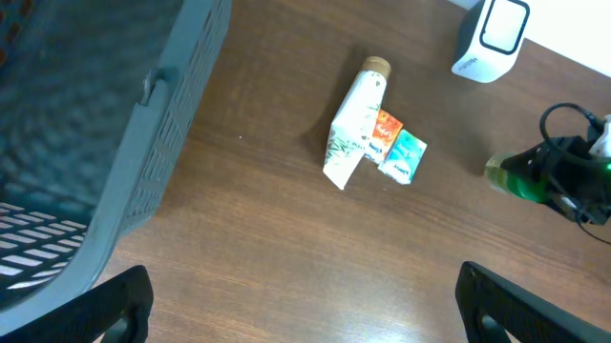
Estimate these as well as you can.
What distance along the pointing axis separates the jaws from the teal packet at column 404, row 157?
1. 0.381 m 2. 0.120 m 3. 0.176 m 4. 0.259 m

1

Must the jaws be moved left so they line up with the teal packet at column 404, row 157?
1. No 2. Yes

1

